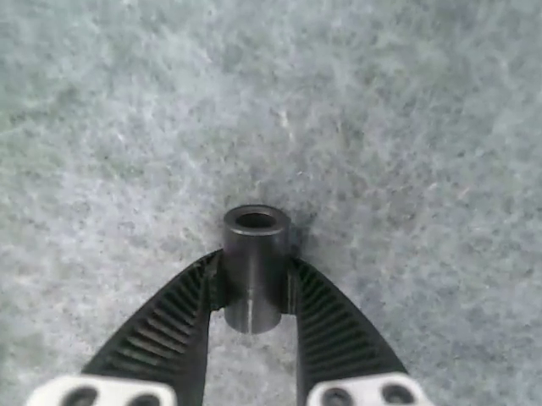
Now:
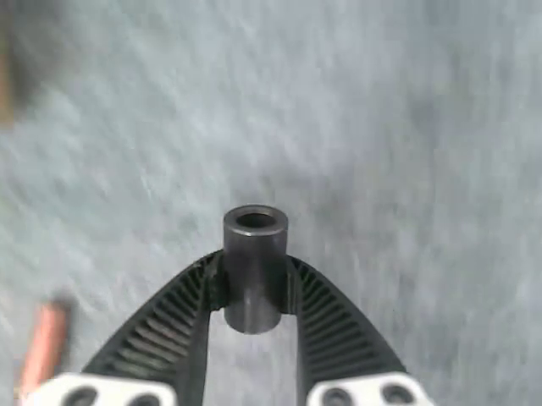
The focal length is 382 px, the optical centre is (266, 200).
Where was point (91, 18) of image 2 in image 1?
out of view
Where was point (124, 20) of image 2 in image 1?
out of view
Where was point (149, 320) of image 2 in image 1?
on the gripper
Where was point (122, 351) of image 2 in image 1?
on the gripper
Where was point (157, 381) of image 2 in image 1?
on the gripper
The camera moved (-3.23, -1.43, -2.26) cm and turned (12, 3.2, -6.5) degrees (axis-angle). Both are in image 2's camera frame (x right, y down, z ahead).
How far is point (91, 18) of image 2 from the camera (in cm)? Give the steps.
Match in image 1: out of view, so can't triangulate
Depth by eye ≈ 16.2 cm
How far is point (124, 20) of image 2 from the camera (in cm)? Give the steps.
Match in image 1: out of view, so can't triangulate
Depth by eye ≈ 16.4 cm
